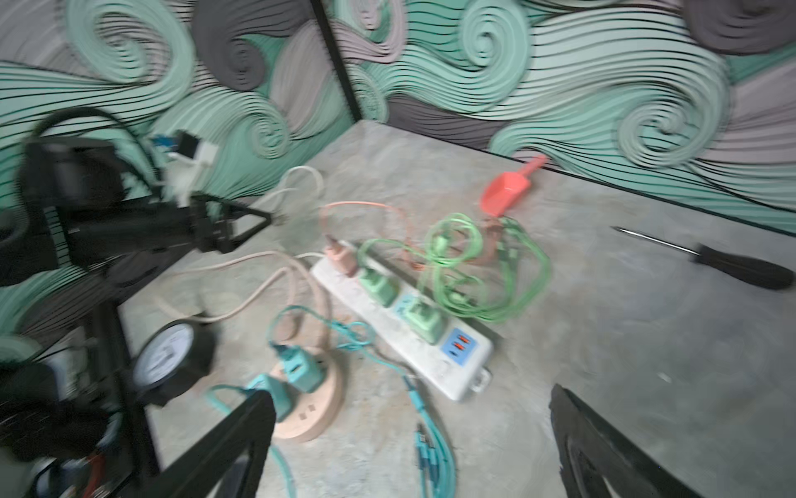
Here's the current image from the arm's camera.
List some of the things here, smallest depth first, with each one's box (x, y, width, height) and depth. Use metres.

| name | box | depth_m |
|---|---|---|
| green plug | [405, 297, 40, 47] | 0.315 |
| teal plug | [271, 343, 54, 50] | 0.316 |
| white power strip | [311, 258, 182, 143] | 0.324 |
| round wooden power strip | [269, 347, 74, 95] | 0.329 |
| green plug | [359, 268, 39, 39] | 0.361 |
| green cable | [357, 213, 194, 109] | 0.383 |
| teal cable | [205, 384, 91, 114] | 0.405 |
| pink plug | [324, 234, 35, 43] | 0.410 |
| black round gauge | [132, 319, 84, 87] | 0.419 |
| red plastic scoop | [481, 155, 67, 62] | 0.491 |

